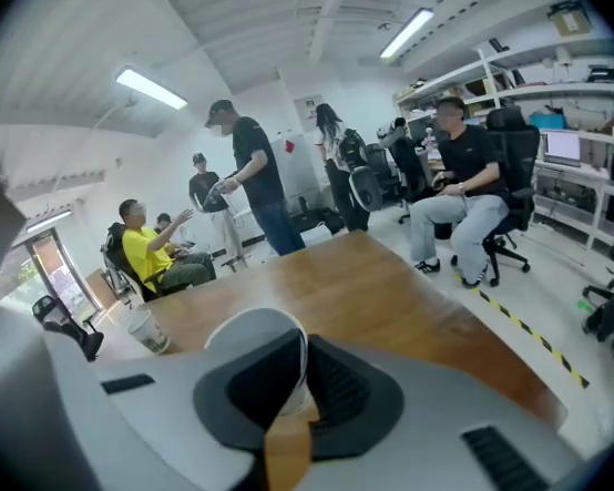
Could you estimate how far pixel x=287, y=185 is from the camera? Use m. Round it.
Depth: 2.37m.
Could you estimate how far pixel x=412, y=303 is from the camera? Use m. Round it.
Depth: 0.23m.
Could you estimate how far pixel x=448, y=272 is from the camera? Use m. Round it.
Depth: 1.10m.
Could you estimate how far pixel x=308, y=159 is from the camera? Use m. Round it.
Depth: 2.30m.
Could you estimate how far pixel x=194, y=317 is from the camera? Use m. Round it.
Depth: 0.37m.
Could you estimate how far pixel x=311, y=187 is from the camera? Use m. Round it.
Depth: 2.45m.
